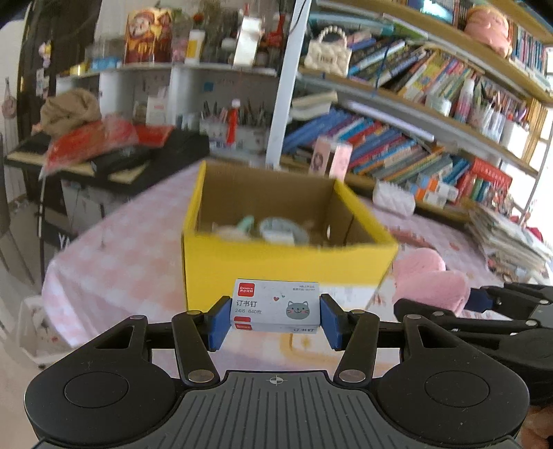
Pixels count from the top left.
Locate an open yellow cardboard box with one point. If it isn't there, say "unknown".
(277, 263)
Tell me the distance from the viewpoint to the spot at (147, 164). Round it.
about 0.59 m
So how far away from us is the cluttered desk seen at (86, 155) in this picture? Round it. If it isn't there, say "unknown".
about 0.56 m
